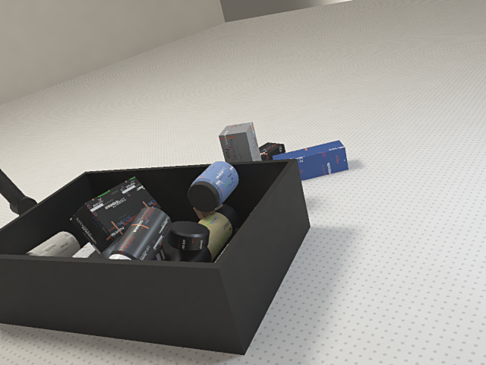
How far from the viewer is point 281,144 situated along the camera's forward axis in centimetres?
143.2

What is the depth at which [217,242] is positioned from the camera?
105.5cm

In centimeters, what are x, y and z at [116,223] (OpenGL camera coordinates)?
(-25.1, -8.2, -97.3)

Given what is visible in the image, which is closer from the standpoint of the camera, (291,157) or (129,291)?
(129,291)

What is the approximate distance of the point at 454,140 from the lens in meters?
1.364

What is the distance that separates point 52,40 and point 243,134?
3.951 m

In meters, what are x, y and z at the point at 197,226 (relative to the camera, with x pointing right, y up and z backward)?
(-0.092, -0.090, -0.992)

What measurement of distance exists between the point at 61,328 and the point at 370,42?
8.274 feet

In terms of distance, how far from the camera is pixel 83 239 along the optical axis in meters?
1.279

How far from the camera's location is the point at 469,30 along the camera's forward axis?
2584 millimetres

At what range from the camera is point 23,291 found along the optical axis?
0.956 metres

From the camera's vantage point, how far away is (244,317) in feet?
2.610

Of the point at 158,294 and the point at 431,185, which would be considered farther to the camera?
the point at 431,185

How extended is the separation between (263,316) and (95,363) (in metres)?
0.306

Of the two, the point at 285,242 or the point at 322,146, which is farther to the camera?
the point at 322,146

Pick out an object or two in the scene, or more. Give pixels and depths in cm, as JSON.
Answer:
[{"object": "box", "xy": [112, 214], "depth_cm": 98.1}, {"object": "jar", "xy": [213, 186], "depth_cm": 100.0}]

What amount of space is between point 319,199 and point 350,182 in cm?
11.1

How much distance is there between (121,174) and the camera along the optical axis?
1.250 meters
